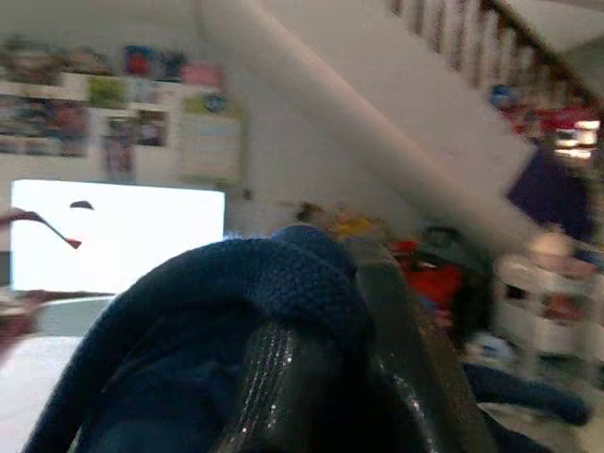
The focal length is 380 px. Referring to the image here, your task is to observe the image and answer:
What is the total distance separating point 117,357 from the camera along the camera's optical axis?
78 mm

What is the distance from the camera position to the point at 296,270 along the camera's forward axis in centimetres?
6.0

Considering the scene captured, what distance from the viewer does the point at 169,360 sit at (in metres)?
0.077

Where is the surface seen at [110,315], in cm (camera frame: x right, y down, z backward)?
(-3.9, 1.9, -7.7)

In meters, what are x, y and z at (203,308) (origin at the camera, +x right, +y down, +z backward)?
(-0.019, 0.016, -0.074)

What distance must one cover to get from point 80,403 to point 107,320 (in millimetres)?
20

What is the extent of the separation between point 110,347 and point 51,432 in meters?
0.024

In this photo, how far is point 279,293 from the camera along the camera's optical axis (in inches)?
2.36

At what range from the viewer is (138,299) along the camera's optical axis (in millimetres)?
75

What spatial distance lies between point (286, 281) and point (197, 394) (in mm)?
34

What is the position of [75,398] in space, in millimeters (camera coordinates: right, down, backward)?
(-48, 37, -80)

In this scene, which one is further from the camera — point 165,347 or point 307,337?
point 165,347

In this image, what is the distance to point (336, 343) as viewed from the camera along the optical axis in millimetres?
58

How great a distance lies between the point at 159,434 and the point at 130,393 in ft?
0.035

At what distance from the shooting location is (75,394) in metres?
0.080

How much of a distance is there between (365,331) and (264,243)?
22mm

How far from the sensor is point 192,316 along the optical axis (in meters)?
0.075

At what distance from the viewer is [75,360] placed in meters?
0.080
